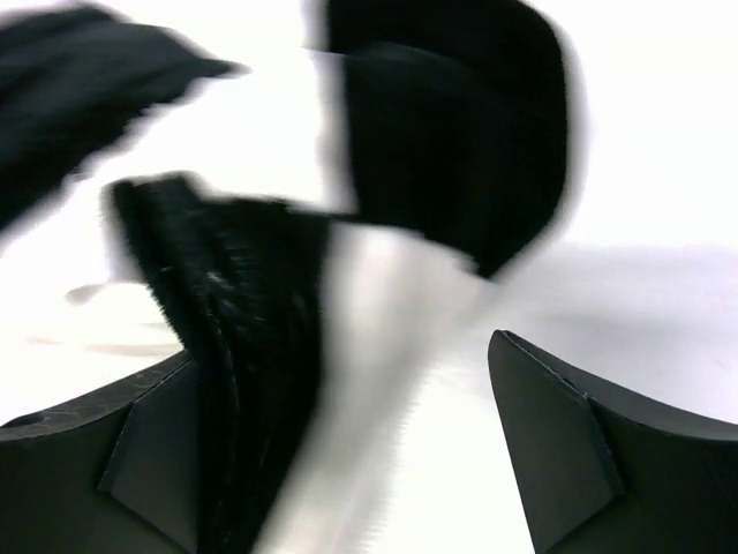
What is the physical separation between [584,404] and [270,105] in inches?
9.25

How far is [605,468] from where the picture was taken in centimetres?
7.8

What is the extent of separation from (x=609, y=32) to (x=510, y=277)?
128mm

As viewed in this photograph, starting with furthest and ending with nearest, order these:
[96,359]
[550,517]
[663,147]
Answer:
[96,359], [663,147], [550,517]

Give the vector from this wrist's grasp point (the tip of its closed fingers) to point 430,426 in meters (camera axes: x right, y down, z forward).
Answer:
(0.038, 0.065, 0.102)

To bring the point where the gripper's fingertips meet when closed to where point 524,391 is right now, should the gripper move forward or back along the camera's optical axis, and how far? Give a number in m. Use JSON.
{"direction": "back", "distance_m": 0.031}

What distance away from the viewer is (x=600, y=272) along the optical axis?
226 mm

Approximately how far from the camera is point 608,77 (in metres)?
0.221

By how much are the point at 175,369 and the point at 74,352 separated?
25.2cm

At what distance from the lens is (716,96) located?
0.210 metres

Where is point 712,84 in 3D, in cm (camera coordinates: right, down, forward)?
(16.1, -8.9, 21.0)

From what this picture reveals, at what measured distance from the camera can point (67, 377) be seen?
0.998ft

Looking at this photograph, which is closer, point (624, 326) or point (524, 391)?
point (524, 391)

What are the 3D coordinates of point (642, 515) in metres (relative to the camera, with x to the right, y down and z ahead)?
(0.042, 0.036, 0.068)

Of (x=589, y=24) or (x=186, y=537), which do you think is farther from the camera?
(x=589, y=24)

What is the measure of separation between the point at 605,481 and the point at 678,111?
20.7 centimetres

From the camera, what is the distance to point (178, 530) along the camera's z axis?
9.8 cm

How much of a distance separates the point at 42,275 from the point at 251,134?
17.8cm

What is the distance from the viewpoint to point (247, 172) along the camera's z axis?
10.47 inches

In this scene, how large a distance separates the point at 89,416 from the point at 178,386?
0.022 m

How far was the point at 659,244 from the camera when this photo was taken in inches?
8.63

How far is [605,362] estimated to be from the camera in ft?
0.748

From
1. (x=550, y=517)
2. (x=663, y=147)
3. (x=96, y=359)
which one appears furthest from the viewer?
(x=96, y=359)

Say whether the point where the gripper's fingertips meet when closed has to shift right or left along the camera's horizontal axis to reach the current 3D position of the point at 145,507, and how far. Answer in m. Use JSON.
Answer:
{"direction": "left", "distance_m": 0.038}

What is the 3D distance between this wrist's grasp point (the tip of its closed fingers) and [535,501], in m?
0.070

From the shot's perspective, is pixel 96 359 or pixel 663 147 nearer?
pixel 663 147

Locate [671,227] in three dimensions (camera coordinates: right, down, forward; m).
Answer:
(0.148, -0.023, 0.217)
